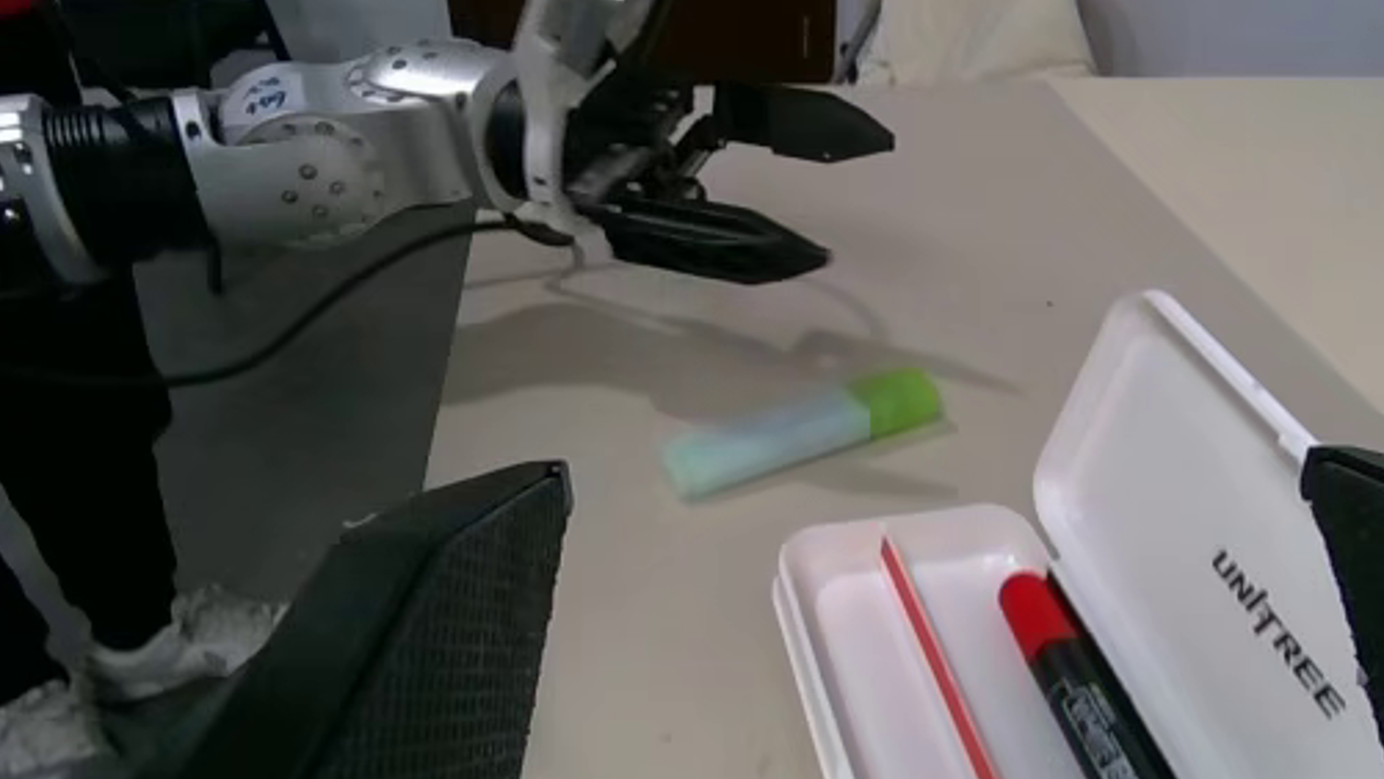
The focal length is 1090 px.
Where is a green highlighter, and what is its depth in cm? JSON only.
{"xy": [714, 459], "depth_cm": 40.6}
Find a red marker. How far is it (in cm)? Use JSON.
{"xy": [1120, 758], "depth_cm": 29.4}
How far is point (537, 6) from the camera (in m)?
0.335
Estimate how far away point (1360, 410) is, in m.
0.463
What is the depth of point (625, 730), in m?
0.313
